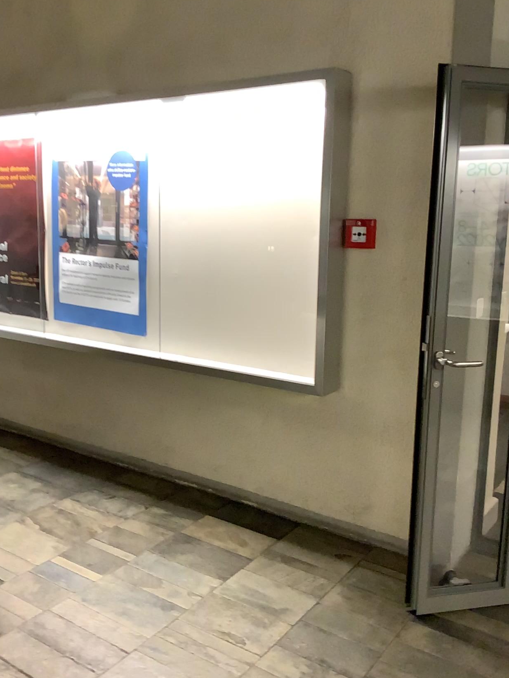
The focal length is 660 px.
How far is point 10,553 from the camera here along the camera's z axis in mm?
3105

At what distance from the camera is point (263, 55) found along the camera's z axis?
126 inches

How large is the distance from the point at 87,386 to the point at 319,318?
72.1 inches

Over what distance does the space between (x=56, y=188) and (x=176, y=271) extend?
1.10 meters

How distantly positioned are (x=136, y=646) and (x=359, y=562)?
3.59ft

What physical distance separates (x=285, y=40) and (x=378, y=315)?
1404 millimetres

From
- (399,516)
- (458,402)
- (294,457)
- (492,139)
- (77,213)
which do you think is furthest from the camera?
(77,213)

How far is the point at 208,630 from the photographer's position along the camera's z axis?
2551 mm

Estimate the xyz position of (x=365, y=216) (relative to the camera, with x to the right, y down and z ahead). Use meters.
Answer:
(0.52, -0.57, 3.03)

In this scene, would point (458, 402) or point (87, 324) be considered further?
point (87, 324)

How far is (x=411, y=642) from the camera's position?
2.50 meters

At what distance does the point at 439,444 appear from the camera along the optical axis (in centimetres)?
288

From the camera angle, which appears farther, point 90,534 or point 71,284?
point 71,284

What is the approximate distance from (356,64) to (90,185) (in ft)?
5.90

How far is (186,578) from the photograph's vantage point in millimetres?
2903

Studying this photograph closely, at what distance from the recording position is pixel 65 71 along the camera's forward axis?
4.00m

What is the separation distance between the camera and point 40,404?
4.55m

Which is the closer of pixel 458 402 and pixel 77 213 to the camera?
pixel 458 402

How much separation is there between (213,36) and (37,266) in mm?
1911

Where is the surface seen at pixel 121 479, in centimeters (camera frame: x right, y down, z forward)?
(-80, 85, 399)

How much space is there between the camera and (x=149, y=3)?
3.56 meters

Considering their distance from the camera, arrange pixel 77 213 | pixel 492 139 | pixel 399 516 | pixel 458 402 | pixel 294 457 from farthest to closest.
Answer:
pixel 77 213, pixel 294 457, pixel 399 516, pixel 458 402, pixel 492 139

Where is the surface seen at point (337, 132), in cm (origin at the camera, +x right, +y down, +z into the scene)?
(38, -95, 299)
